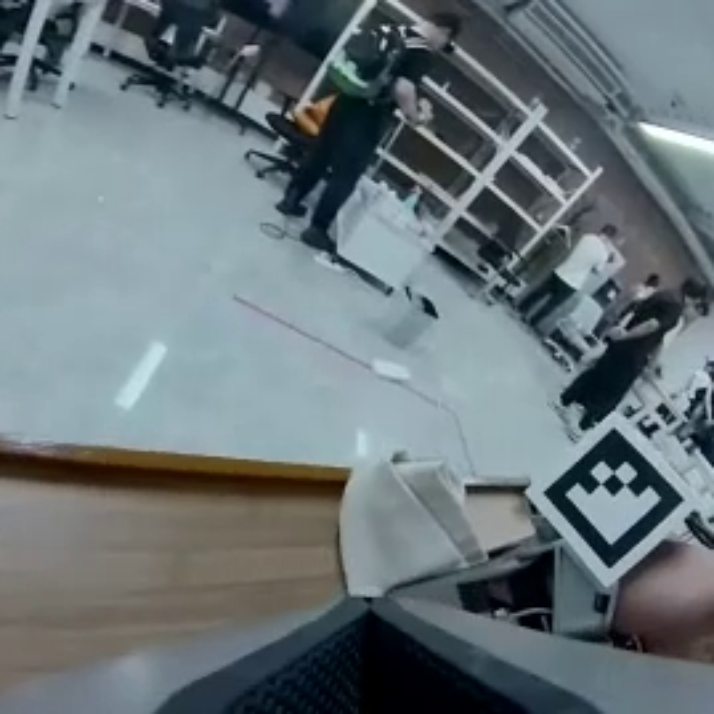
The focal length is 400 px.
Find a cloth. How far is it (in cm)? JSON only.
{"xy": [404, 526], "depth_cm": 27.5}
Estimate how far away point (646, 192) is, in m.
4.086
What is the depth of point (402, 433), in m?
1.667
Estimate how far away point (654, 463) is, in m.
0.174
